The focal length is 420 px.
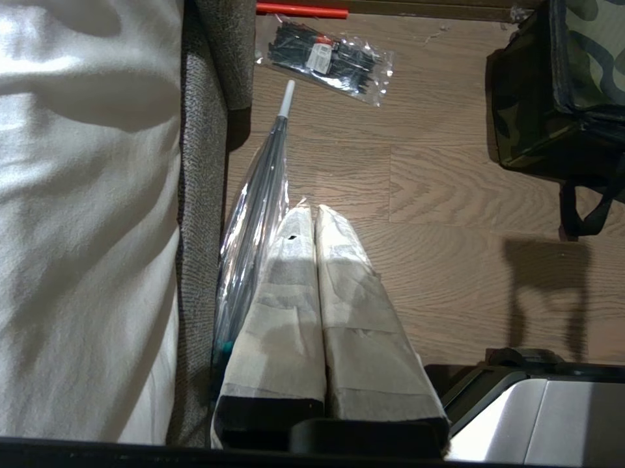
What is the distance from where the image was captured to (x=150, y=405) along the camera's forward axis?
10.51 inches

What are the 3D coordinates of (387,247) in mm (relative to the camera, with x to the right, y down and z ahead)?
(115, 22, 685)

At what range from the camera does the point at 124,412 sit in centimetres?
22.5

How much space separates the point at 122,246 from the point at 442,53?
2.235ft

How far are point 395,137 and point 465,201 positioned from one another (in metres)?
0.153

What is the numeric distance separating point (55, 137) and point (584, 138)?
2.001ft

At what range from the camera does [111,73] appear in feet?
0.642

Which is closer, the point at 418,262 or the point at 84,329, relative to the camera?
the point at 84,329

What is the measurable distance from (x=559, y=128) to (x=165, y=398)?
0.569 metres

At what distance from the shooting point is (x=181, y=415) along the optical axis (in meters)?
0.347

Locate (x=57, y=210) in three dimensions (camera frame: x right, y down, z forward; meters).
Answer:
(-0.105, -0.010, 0.163)

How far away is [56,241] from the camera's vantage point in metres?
0.163

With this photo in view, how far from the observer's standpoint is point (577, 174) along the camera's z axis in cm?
68.5

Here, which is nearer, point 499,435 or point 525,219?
point 499,435

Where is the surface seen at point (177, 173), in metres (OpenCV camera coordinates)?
(-0.106, -0.047, 0.320)

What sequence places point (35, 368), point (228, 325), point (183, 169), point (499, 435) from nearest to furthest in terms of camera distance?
point (35, 368), point (183, 169), point (499, 435), point (228, 325)

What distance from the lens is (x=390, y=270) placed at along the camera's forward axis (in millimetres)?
680

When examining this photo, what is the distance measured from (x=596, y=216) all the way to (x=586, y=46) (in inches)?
9.03

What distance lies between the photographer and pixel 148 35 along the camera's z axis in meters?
0.247

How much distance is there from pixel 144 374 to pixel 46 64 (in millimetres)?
185

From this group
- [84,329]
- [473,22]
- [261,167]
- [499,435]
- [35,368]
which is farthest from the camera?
[473,22]

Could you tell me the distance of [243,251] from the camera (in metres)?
0.635
